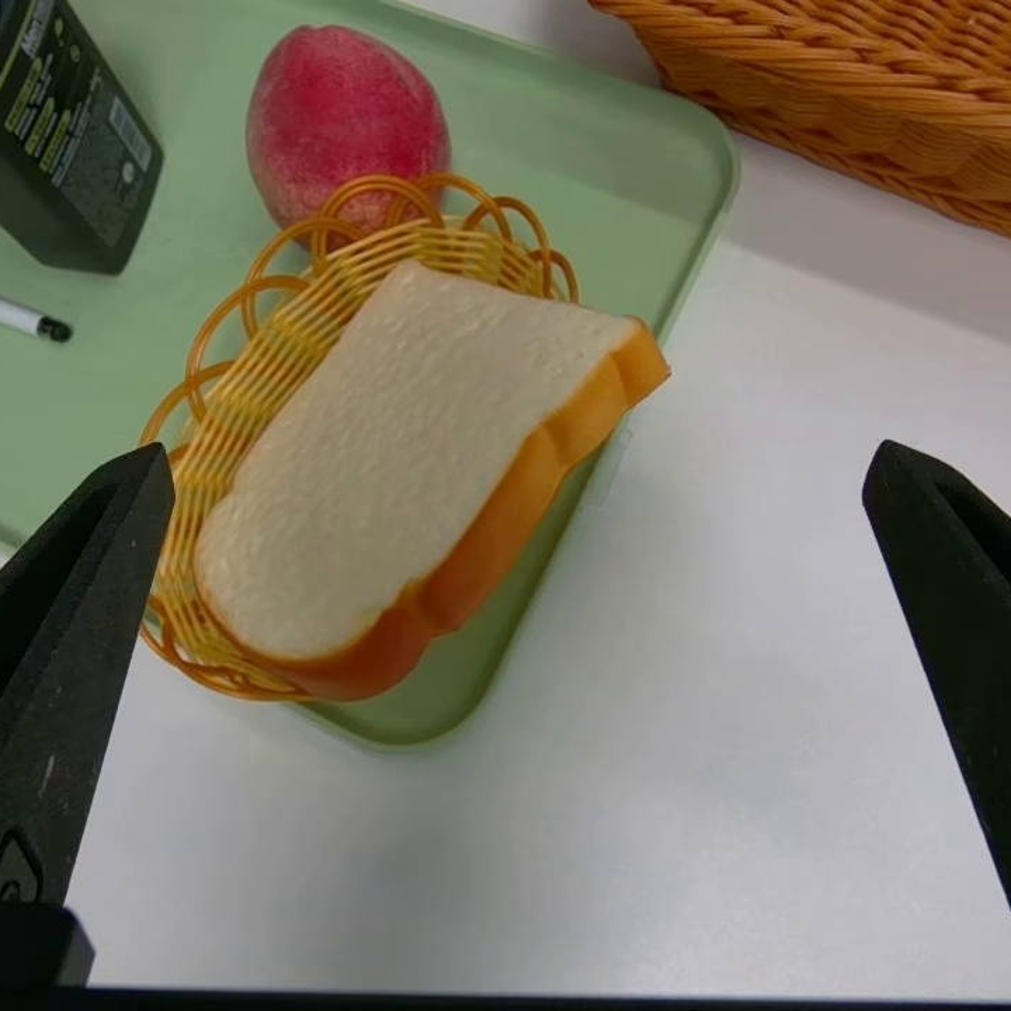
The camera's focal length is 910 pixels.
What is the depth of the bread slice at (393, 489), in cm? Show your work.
Real size ~ 12.7 cm
Opposite edges: (257, 657), (547, 301)
Size in the image = sqrt((547 - 257)**2 + (657 - 301)**2) = 459 px
Depth = focal length * real size / size in the image = 910 * 12.7 / 459 = 25.2 cm
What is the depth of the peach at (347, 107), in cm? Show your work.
Real size ~ 6.4 cm
Opposite edges: (247, 143), (426, 80)
Size in the image = sqrt((426 - 247)**2 + (143 - 80)**2) = 190 px
Depth = focal length * real size / size in the image = 910 * 6.4 / 190 = 30.7 cm
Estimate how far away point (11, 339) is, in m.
0.36
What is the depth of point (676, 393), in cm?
32.9
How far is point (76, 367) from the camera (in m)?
0.36
